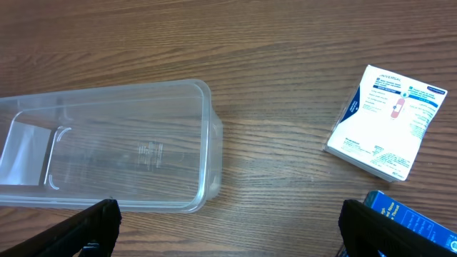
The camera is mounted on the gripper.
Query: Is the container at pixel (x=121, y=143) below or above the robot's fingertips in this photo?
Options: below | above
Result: above
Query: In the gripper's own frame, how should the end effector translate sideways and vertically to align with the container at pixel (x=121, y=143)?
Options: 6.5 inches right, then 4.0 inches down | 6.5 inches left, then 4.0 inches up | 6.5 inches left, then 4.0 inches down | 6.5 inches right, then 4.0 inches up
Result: 6.5 inches left, then 4.0 inches down
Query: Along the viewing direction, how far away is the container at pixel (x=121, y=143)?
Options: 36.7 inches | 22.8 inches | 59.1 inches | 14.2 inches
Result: 14.2 inches
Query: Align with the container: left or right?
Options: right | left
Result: left
